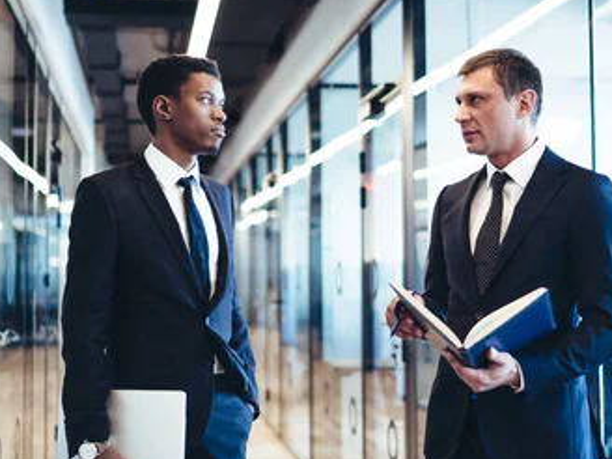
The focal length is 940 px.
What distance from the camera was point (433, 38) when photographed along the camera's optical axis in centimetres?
393

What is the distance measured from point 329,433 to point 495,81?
441 cm

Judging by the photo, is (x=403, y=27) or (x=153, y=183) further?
(x=403, y=27)

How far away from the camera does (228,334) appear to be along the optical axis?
2.22 meters

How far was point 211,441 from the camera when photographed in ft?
7.14

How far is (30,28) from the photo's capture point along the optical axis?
16.4ft

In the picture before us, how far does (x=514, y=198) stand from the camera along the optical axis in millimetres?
2106

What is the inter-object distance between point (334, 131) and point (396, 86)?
1589mm

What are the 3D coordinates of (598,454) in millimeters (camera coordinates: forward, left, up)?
(2046, -627, -482)

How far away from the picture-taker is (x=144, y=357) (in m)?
2.14

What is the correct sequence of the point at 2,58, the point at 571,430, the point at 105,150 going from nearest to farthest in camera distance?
the point at 571,430, the point at 2,58, the point at 105,150

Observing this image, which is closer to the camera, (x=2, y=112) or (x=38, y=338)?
(x=2, y=112)

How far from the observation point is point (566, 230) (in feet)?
6.46

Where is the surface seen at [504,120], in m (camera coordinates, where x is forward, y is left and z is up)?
(2.12, -0.44, 0.24)

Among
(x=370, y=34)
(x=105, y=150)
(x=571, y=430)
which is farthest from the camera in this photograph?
(x=105, y=150)

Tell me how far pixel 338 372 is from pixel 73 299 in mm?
4070

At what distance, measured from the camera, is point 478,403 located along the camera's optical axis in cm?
201

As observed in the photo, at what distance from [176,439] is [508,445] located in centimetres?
70

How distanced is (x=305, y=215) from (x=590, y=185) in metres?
5.05

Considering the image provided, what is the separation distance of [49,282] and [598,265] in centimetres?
509

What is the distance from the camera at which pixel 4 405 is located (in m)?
4.22

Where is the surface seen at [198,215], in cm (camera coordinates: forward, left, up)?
(223, 25, 3)

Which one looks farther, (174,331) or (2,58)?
(2,58)
